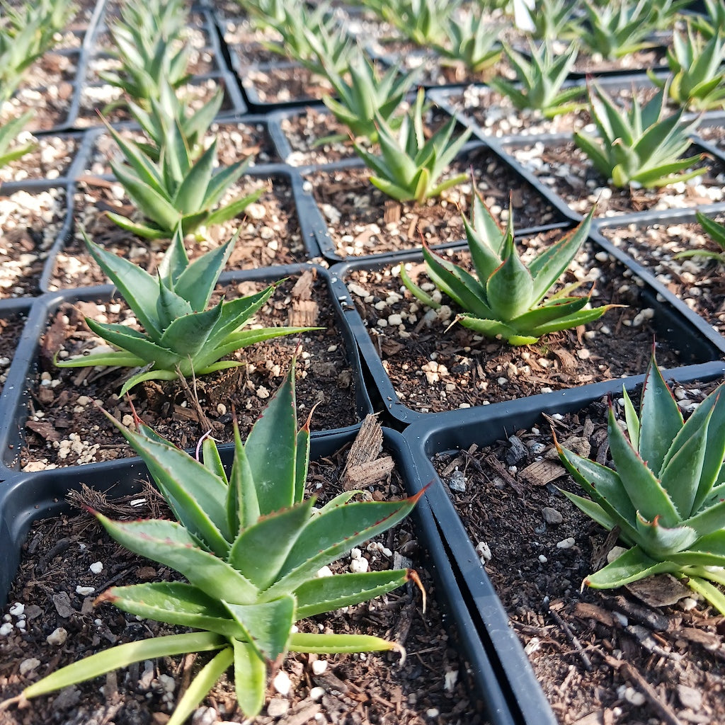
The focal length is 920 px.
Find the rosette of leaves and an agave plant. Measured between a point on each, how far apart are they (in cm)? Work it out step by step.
Rosette of leaves: pixel (175, 318), depth ≈ 24.8 cm
Agave plant: pixel (241, 561), depth ≈ 19.5 cm
Gap across the image ≈ 5.9 cm
Depth gap = 24.8 - 19.5 = 5.3 cm
Distance = √(gap across the image² + depth gap²) = √(5.9² + 5.3²) = 7.9 cm
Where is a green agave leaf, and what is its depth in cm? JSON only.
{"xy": [124, 658], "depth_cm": 19.3}
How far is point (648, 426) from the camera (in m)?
0.227
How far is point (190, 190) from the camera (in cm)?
32.2
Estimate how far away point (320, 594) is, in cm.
20.7
